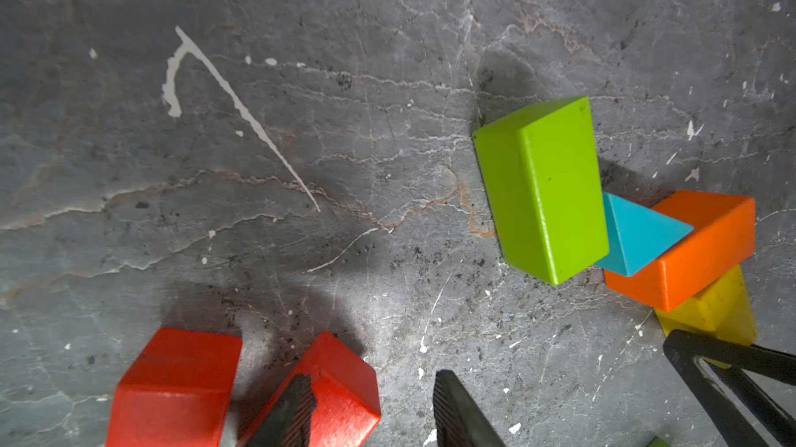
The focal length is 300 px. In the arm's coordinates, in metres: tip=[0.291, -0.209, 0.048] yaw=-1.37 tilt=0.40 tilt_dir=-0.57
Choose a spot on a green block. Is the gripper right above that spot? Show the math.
Green block: at (536, 148)
Where the gripper would land: (349, 336)
Gap right in the image: about 0.059 m
Gap up in the image: about 0.073 m
Image right, in the arm's axes = (cos(yaw), sin(yaw)) = (cos(-1.37), sin(-1.37)) = (0.199, -0.980)
Image up, in the arm's axes = (-sin(yaw), cos(yaw)) = (0.980, 0.199)
Move = gap right * image right + gap up * image up = 0.059 * (0.199, -0.980) + 0.073 * (0.980, 0.199) = (0.083, -0.043) m
Target = tip + move = (0.291, -0.209) + (0.083, -0.043) = (0.374, -0.252) m
Length of the move = sqrt(0.083^2 + (-0.043)^2) = 0.093 m
Lined up (within 0.02 m)? 0.093 >= 0.02, so no
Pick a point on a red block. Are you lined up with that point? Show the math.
Red block: at (175, 386)
Where the gripper would land: (349, 336)
Gap right in the image: about -0.057 m
Gap up in the image: about 0.009 m, after correcting for the viewing angle (in raw pixels, the point is below the landing spot)
Image right, in the arm's axes = (cos(yaw), sin(yaw)) = (cos(-1.37), sin(-1.37)) = (0.199, -0.980)
Image up, in the arm's axes = (-sin(yaw), cos(yaw)) = (0.980, 0.199)
Move = gap right * image right + gap up * image up = -0.057 * (0.199, -0.980) + 0.009 * (0.980, 0.199) = (-0.003, 0.058) m
Target = tip + move = (0.291, -0.209) + (-0.003, 0.058) = (0.288, -0.151) m
Length of the move = sqrt((-0.003)^2 + 0.058^2) = 0.058 m
Lined up (within 0.02 m)? 0.058 >= 0.02, so no
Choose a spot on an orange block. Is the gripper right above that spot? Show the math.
Orange block: at (718, 245)
Where the gripper would land: (349, 336)
Gap right in the image: about 0.168 m
Gap up in the image: about 0.033 m
Image right, in the arm's axes = (cos(yaw), sin(yaw)) = (cos(-1.37), sin(-1.37)) = (0.199, -0.980)
Image up, in the arm's axes = (-sin(yaw), cos(yaw)) = (0.980, 0.199)
Move = gap right * image right + gap up * image up = 0.168 * (0.199, -0.980) + 0.033 * (0.980, 0.199) = (0.066, -0.158) m
Target = tip + move = (0.291, -0.209) + (0.066, -0.158) = (0.357, -0.367) m
Length of the move = sqrt(0.066^2 + (-0.158)^2) = 0.171 m
Lined up (within 0.02 m)? 0.171 >= 0.02, so no
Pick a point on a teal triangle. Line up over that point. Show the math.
Teal triangle: at (644, 232)
Where the gripper would land: (349, 336)
Gap right in the image: about 0.119 m
Gap up in the image: about 0.042 m
Image right, in the arm's axes = (cos(yaw), sin(yaw)) = (cos(-1.37), sin(-1.37)) = (0.199, -0.980)
Image up, in the arm's axes = (-sin(yaw), cos(yaw)) = (0.980, 0.199)
Move = gap right * image right + gap up * image up = 0.119 * (0.199, -0.980) + 0.042 * (0.980, 0.199) = (0.065, -0.108) m
Target = tip + move = (0.291, -0.209) + (0.065, -0.108) = (0.356, -0.317) m
Length of the move = sqrt(0.065^2 + (-0.108)^2) = 0.126 m
Already lined up (within 0.02 m)? 0.126 >= 0.02, so no
